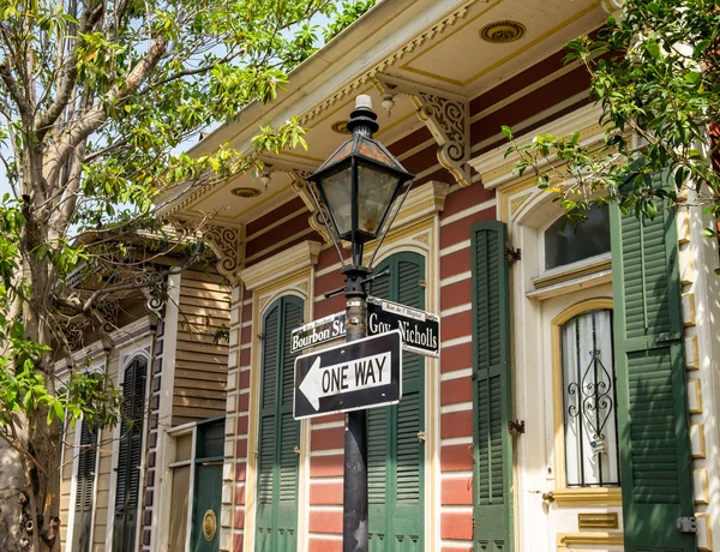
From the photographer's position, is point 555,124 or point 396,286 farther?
point 396,286

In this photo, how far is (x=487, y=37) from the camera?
7934 mm

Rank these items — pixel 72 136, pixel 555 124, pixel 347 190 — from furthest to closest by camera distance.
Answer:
pixel 72 136, pixel 555 124, pixel 347 190

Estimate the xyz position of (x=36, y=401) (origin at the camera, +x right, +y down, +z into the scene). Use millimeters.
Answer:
(-2285, 886, 7199)

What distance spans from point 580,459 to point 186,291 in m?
8.85

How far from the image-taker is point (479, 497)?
797cm

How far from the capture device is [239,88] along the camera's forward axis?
356 inches

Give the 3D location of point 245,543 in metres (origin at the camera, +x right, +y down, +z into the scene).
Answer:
(-1.27, 2.97, 11.32)

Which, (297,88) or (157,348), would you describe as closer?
(297,88)

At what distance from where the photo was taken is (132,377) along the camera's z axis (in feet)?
53.1

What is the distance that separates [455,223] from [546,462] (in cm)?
230

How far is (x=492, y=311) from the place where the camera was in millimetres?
8227

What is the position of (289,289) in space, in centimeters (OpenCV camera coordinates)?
(-79, 15, 1142)

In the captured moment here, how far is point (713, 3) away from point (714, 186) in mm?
1024

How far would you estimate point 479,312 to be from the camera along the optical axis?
8.34 m

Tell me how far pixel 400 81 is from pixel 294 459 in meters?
4.32

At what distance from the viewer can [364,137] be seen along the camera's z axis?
5.24m

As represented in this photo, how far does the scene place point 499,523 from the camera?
304 inches

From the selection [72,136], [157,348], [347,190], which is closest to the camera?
[347,190]

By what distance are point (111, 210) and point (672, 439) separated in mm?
5357

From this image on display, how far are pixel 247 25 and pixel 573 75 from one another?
442 cm

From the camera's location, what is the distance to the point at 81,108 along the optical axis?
9781 mm

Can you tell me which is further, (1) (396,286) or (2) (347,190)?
(1) (396,286)
